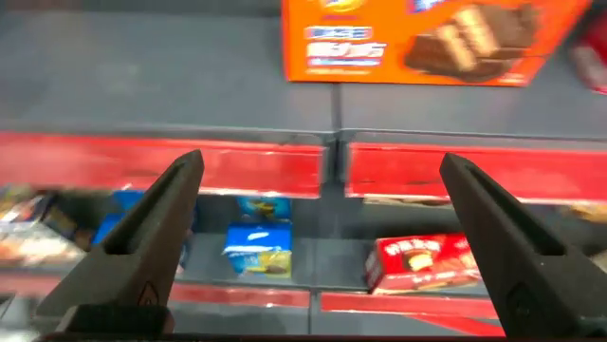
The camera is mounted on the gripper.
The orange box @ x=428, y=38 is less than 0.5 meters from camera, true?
yes
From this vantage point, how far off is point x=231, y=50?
Point x=231, y=50 lies at roughly 0.263 meters from the camera.
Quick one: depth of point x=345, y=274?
Point x=345, y=274 lies at roughly 0.595 meters from the camera.
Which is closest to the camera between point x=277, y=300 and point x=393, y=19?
Between point x=277, y=300 and point x=393, y=19, the one that comes first in depth is point x=393, y=19.
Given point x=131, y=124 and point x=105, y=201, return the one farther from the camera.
Comparing point x=105, y=201 and point x=131, y=124, the more distant object is point x=105, y=201.
